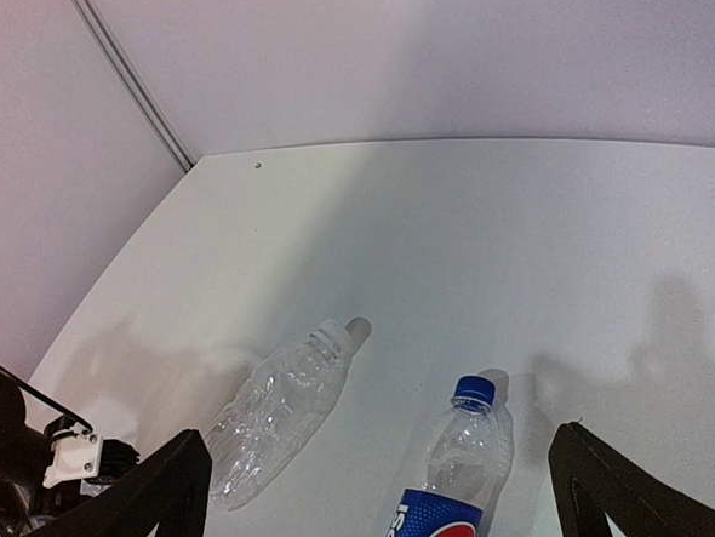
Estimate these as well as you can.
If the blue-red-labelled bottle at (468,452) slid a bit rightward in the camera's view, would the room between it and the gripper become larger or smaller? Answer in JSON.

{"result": "larger"}

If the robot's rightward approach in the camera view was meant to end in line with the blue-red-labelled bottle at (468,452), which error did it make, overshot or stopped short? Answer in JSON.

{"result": "stopped short"}

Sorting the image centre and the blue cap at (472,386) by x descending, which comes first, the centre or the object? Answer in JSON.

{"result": "the object"}

